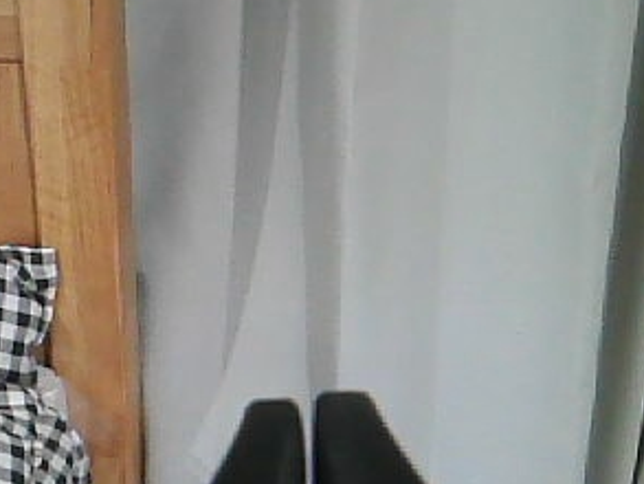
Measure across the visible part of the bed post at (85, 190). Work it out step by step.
True span ≈ 7.2 cm
Edges: (37, 193), (131, 189)
Span in pixels = √((131 − 37)² + (193 − 189)²) = 94 px
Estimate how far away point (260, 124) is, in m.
0.91
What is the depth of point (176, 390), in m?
0.97
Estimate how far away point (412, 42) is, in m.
0.84
